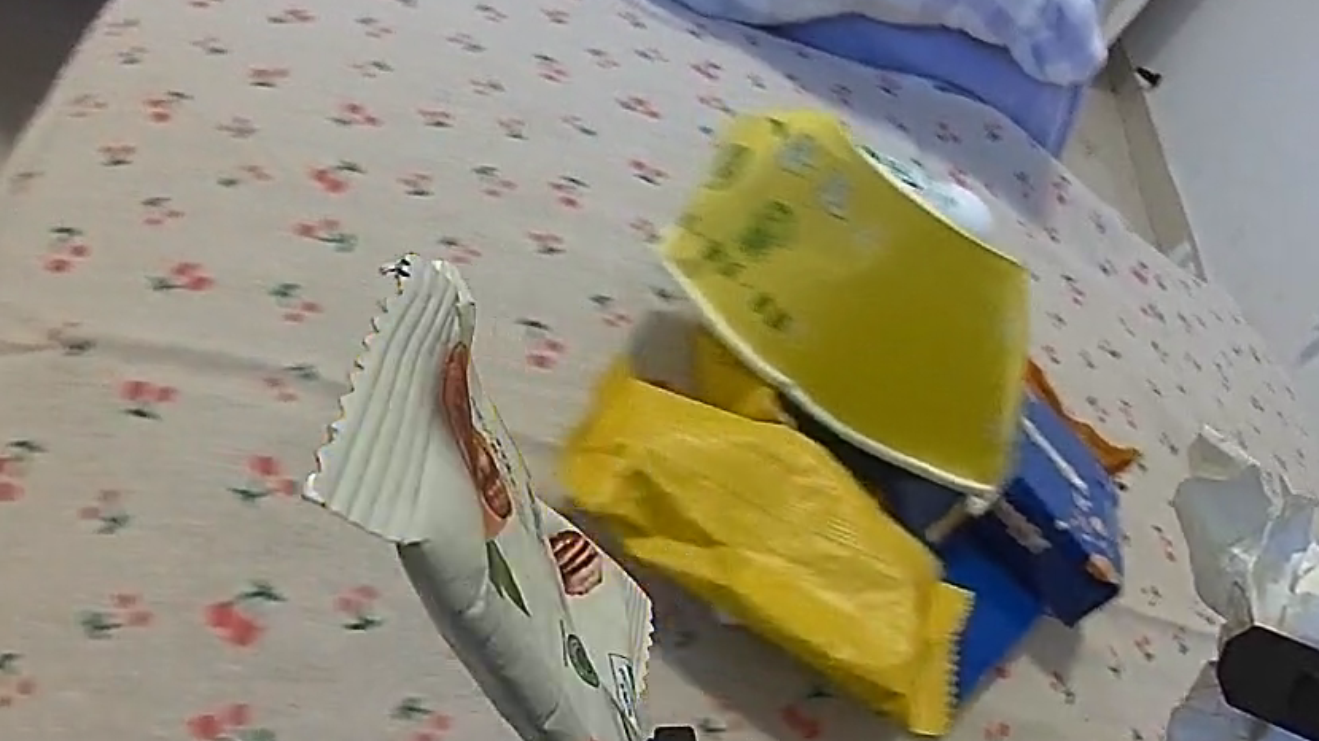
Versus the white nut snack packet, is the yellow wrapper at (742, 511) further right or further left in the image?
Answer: right
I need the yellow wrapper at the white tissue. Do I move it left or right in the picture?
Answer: right
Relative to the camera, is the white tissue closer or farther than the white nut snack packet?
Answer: farther
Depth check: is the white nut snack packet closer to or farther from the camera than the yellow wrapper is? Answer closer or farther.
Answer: closer
